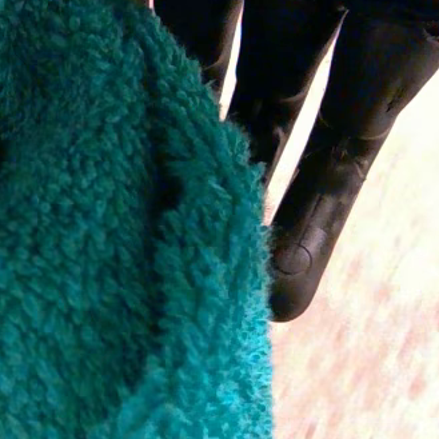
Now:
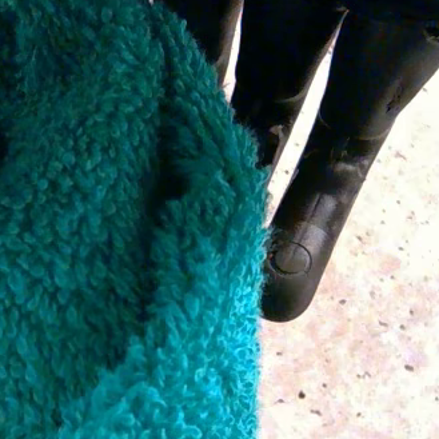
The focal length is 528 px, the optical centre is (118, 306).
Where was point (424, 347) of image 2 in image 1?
[425, 371]
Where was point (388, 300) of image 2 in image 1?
[385, 328]
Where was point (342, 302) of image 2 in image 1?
[341, 333]
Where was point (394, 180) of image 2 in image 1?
[380, 205]
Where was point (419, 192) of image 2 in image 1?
[403, 216]
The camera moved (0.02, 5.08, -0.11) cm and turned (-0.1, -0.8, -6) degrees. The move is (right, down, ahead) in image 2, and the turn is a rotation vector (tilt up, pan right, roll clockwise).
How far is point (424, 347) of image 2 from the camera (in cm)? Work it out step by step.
In image 1: (425, 371)
Lens distortion: too large to triangulate
Depth by eye ≈ 48.2 cm
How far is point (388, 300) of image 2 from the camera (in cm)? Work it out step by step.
In image 1: (385, 328)
Lens distortion: small
With the camera's turn undone = (385, 328) rotated by (0.1, 0.8, 6) degrees = (391, 356)
Disparity in y = 356 - 300 = 56 px
Pixels from centre = 356 - 306 = 50 px
Depth = (focal length × move down - pixels from centre × move ahead) / disparity = (528 × 5.08 - 50 × (-0.11)) / 56 = (2682.24 - (-5.5)) / 56 = 2687.74 / 56 = 48.0 cm
